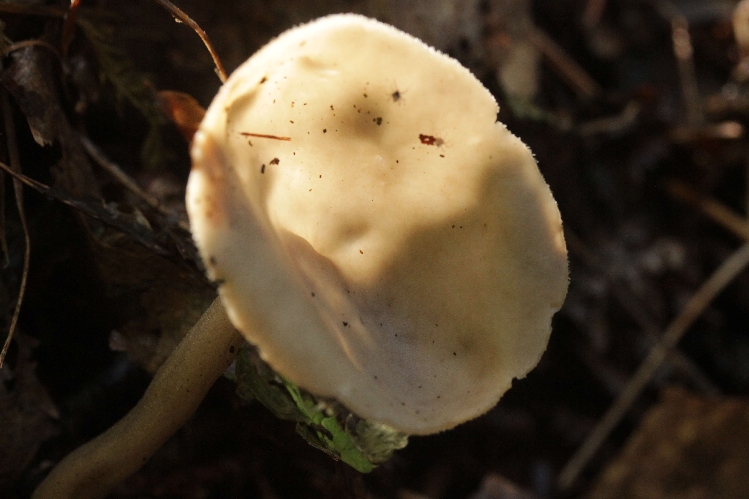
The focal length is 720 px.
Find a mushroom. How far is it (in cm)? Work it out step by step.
Pixel: (375, 224)
Edge pixels: (261, 50), (495, 403)
Size in pixels = √((495 − 261)² + (403 − 50)²) = 424 px
Physical size ≈ 3.0 cm
Distance = focal length × physical size / size in pixels = 720 × 3.0 / 424 = 5.1 cm
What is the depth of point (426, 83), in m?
0.049
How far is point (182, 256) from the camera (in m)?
0.062
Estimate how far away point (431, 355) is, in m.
0.052
